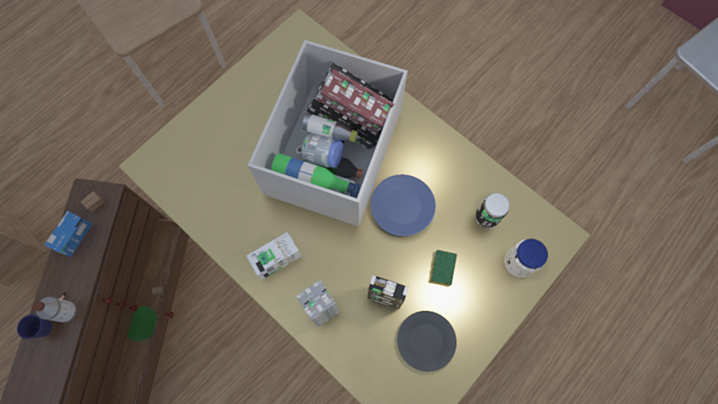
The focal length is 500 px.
### From the jar at x=321, y=151, how far is the box at x=387, y=292? Measure in metres. No need to be exact.
0.4 m

### Next, the distance between the plate at x=426, y=341 and the spot at pixel x=575, y=185. Measure in metres. No need to be exact.
1.5 m

### Work out whether the plate at x=426, y=341 or the spot at pixel x=575, y=185 is the more distant one.
the spot at pixel x=575, y=185

### Okay, the spot at pixel x=659, y=259 versus the spot at pixel x=437, y=359: which one's closer to the camera?
the spot at pixel x=437, y=359

### Tell which is farther away: the spot at pixel x=331, y=26 or the spot at pixel x=320, y=70.
the spot at pixel x=331, y=26

### please estimate depth for the box at x=387, y=292
Measure in metres. No need to be exact.
1.2 m

